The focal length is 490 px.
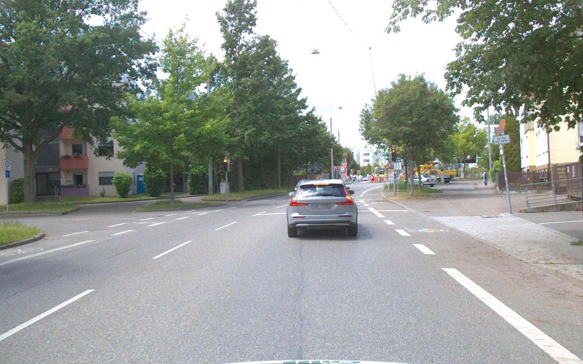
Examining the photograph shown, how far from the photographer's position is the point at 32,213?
28.7 m

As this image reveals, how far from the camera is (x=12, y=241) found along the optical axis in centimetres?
1385

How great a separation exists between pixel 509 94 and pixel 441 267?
4.74 metres

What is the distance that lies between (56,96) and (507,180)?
30.6m

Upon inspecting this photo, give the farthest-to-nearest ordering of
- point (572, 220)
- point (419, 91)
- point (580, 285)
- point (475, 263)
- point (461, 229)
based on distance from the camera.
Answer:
point (419, 91), point (572, 220), point (461, 229), point (475, 263), point (580, 285)

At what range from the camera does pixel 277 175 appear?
219ft

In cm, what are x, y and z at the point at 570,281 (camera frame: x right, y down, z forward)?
(431, 155, 772)

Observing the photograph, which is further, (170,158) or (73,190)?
(73,190)

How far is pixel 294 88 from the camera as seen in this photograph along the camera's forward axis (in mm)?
56689

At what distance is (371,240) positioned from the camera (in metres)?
12.2

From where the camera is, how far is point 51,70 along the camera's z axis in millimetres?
31198

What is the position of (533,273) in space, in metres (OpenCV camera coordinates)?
(4.00, 1.52, 8.27)

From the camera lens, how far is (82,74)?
34272 millimetres

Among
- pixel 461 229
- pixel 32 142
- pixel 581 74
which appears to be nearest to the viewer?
pixel 581 74

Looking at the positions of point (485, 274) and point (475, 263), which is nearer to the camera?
point (485, 274)

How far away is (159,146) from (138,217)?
6.01m

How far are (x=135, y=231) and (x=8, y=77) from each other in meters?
19.2

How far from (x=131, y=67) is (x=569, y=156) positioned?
28228mm

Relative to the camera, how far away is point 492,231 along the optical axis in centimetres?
1397

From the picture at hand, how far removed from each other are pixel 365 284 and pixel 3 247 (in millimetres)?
10819

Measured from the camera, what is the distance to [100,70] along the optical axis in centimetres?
3456

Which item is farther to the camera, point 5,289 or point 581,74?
point 581,74

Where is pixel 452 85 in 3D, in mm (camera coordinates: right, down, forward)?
(3818, -2181, 11949)
